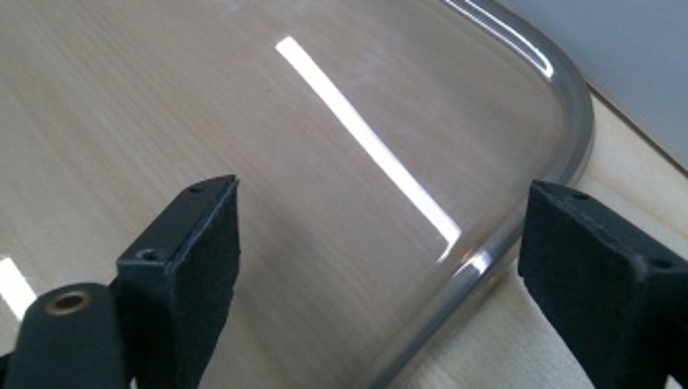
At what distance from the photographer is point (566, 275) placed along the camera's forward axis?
3.10 inches

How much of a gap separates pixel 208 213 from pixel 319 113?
6.0cm

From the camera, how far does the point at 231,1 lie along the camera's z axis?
14.7 cm

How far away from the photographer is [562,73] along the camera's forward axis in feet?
0.435

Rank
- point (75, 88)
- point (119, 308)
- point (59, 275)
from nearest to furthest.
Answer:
point (119, 308), point (59, 275), point (75, 88)

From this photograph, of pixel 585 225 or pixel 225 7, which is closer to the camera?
pixel 585 225

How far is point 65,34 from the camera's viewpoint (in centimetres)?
14.3

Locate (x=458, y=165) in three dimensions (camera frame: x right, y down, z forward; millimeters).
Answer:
(31, -8, 123)

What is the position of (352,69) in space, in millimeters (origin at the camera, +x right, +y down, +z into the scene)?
(2, -38, 135)

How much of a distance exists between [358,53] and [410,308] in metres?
0.077

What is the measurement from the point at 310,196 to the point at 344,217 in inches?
0.41

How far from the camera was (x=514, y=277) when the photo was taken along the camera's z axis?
0.369 feet

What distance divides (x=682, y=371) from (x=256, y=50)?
12.6 cm

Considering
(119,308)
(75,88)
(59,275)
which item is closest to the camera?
(119,308)

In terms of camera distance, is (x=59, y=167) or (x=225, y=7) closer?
(x=59, y=167)

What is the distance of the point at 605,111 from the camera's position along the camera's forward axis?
13.1 cm

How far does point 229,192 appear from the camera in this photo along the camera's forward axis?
8.6 cm

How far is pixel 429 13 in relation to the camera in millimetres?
142

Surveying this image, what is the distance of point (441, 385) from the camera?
0.103 metres

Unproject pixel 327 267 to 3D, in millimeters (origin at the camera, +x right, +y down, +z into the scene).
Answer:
(-4, 18, 112)

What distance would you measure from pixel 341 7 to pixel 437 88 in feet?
0.139

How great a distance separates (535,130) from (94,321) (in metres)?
0.115
